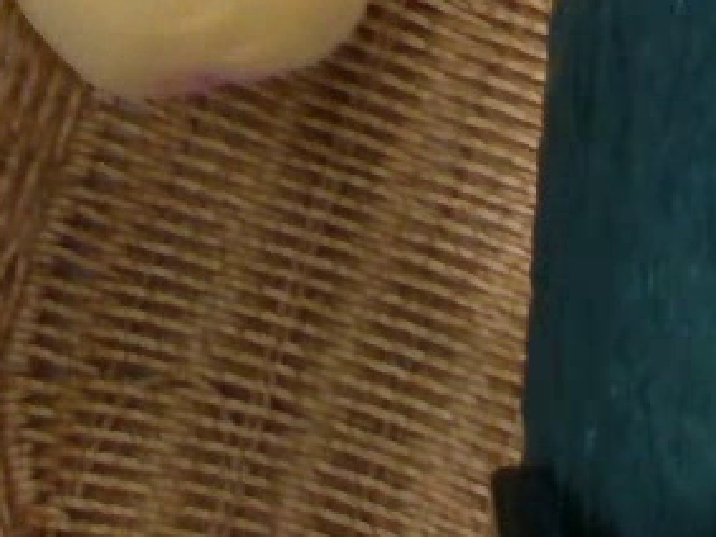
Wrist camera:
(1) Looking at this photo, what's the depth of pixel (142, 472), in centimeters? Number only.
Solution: 32.5
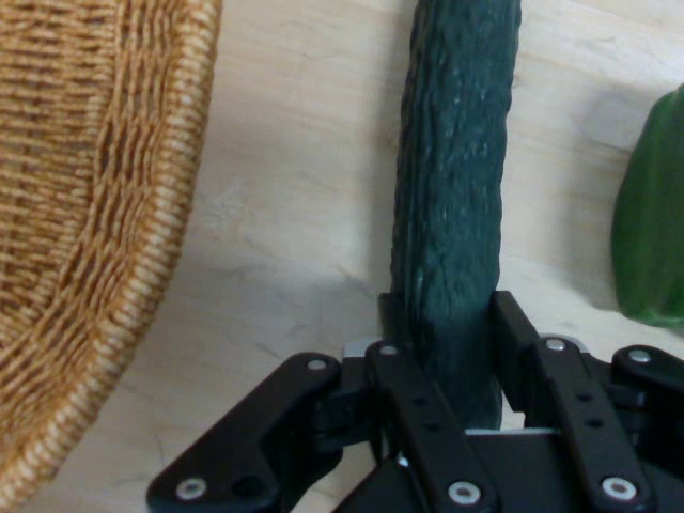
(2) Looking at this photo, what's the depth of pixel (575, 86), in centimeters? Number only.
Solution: 20.8
